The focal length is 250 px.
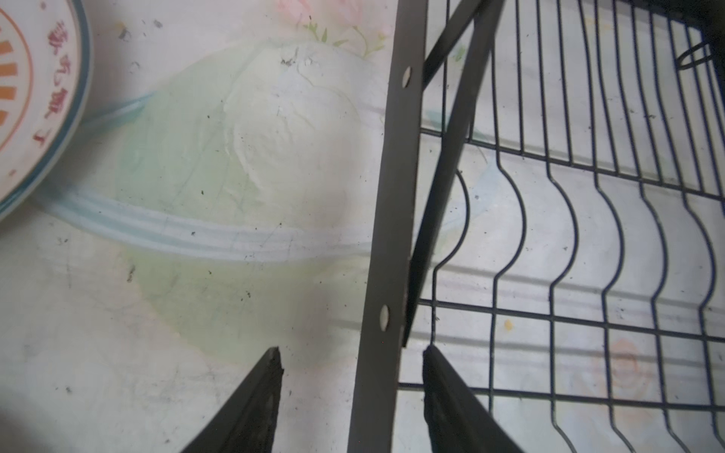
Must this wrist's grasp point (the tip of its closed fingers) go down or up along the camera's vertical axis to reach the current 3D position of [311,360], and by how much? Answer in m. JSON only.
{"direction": "down", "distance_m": 0.021}

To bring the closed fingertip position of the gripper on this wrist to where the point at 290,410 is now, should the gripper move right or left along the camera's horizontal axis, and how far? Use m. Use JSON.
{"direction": "left", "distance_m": 0.032}

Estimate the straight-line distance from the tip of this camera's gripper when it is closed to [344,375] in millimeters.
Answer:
53

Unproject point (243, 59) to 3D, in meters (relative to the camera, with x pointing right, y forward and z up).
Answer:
(-0.071, 0.165, 0.096)

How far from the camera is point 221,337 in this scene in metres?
0.133

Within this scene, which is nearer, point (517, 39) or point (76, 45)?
point (76, 45)

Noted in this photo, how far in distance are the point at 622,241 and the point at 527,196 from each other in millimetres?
77

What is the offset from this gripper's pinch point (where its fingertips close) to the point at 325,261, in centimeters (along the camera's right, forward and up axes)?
(-1.6, 5.5, 2.7)

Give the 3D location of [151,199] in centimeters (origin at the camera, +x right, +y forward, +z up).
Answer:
(-11.1, 13.9, 0.9)

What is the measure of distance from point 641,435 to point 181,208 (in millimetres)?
303

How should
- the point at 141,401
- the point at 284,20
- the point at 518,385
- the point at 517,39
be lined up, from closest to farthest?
1. the point at 141,401
2. the point at 518,385
3. the point at 284,20
4. the point at 517,39

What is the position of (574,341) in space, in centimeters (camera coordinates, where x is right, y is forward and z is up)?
(14.0, 16.1, -7.3)

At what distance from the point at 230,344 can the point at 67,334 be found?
75mm

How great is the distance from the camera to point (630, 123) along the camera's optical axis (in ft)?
0.645

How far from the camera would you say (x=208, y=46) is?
6.40 inches

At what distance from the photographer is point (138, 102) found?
14.8cm

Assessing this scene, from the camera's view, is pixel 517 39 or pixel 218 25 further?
pixel 517 39

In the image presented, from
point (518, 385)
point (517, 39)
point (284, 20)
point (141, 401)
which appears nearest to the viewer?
point (141, 401)

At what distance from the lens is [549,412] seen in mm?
151

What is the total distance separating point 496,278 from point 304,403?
0.427 ft

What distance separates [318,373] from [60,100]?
0.187 metres

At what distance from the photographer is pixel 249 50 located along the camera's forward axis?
16.6 centimetres

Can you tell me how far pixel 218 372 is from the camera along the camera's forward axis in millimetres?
129

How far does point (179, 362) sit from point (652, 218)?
318mm

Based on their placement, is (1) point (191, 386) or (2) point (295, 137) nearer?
(1) point (191, 386)

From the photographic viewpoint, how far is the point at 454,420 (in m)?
0.071

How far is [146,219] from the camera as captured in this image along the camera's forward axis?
13.7cm
